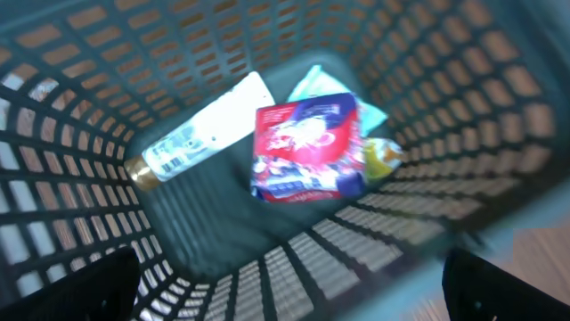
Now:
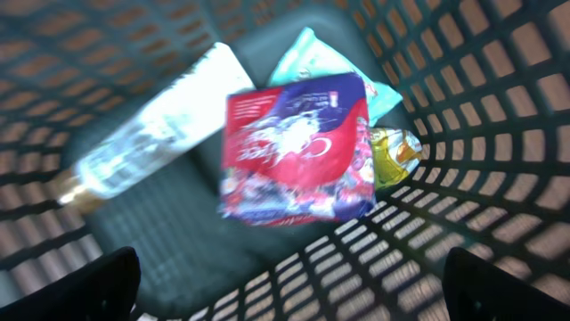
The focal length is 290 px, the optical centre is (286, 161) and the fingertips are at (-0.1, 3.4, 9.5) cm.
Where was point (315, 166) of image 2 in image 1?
[323, 151]
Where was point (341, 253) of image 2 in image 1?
[345, 226]
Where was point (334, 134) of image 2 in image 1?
[336, 130]
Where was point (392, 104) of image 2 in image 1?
[379, 121]
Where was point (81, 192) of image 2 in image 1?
[144, 173]
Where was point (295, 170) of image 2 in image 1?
[308, 155]
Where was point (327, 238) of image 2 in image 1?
[329, 220]
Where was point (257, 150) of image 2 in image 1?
[281, 142]
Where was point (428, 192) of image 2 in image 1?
[407, 183]
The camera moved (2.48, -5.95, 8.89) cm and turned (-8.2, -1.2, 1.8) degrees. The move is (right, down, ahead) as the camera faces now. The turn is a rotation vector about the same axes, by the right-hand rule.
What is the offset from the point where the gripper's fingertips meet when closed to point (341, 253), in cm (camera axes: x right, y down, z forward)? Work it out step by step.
Same point in image 1: (345, 226)
Lens distortion: small
Corrected for the turn = (345, 226) rotated by (8.2, 1.2, -1.8) degrees = (351, 182)
Shift in y = 182 - 253 = -71 px
Pixels from centre = 182 - 161 = 21 px
Depth = (focal length * move down - pixels from centre * move ahead) / shift = (290 * (-5.95) - 21 * 8.89) / (-71) = (-1725.5 - 186.69) / (-71) = -1912.19 / (-71) = 26.9 cm
Right of the camera = (x - centre x) * depth / focal length = (341 - 286) * 26.9 / 290 = 5.1 cm
Down from the camera = (y - centre y) * depth / focal length = (253 - 161) * 26.9 / 290 = 8.5 cm
Offset = (right, down, depth) - fingertips = (5.1, 8.5, 26.9) - (-0.1, 3.4, 9.5) = (5.2, 5.1, 17.4) cm
Would the fingertips close on that exact spot? no
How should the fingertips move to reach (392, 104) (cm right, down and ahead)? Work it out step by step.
Same point in image 1: (379, 121)
Lens distortion: small
Corrected for the turn = (379, 121) rotated by (8.2, 1.2, -1.8) degrees = (387, 74)
Shift in y = 74 - 104 = -30 px
Pixels from centre = 74 - 161 = -87 px
Depth = (focal length * move down - pixels from centre * move ahead) / shift = (290 * (-5.95) - (-87) * 8.89) / (-30) = (-1725.5 - (-773.43)) / (-30) = -952.07 / (-30) = 31.7 cm
Right of the camera = (x - centre x) * depth / focal length = (392 - 286) * 31.7 / 290 = 11.6 cm
Down from the camera = (y - centre y) * depth / focal length = (104 - 161) * 31.7 / 290 = -6.2 cm
Offset = (right, down, depth) - fingertips = (11.6, -6.2, 31.7) - (-0.1, 3.4, 9.5) = (11.7, -9.6, 22.2) cm
Would the fingertips close on that exact spot? no
